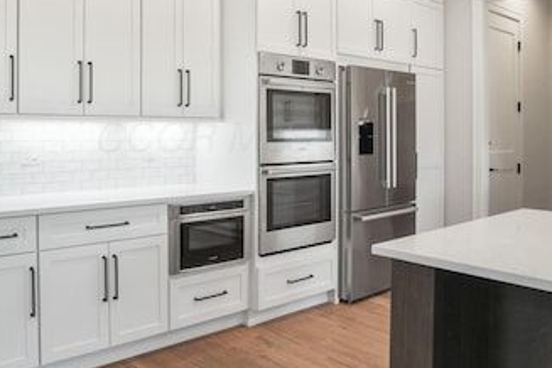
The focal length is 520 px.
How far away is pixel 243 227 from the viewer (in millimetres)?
3400

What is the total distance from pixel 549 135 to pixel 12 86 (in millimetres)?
5528

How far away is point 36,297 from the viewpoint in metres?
2.48

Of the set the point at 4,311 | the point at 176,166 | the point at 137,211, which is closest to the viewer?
the point at 4,311

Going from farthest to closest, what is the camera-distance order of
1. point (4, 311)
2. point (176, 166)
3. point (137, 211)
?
point (176, 166)
point (137, 211)
point (4, 311)

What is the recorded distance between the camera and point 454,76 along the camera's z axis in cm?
499

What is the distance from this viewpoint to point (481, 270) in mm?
1545

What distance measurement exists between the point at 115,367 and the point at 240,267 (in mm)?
979

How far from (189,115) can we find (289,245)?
1121 millimetres

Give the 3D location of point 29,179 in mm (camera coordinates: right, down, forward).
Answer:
(-1501, -22, 2994)

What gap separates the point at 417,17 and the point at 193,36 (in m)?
2.27

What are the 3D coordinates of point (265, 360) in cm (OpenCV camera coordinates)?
(-8, 98, 305)

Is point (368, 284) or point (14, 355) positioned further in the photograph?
point (368, 284)

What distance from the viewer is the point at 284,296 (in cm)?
367

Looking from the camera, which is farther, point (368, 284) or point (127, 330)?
point (368, 284)

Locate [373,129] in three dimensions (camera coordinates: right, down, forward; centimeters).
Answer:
(73, -43, 410)

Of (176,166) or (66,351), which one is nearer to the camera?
(66,351)

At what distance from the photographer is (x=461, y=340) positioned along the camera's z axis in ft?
6.17

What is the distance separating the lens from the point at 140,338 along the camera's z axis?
9.65ft

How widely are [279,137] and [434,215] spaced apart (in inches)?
83.0

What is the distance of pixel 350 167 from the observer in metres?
3.96

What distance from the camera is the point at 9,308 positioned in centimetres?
240

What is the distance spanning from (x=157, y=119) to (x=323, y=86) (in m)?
1.25
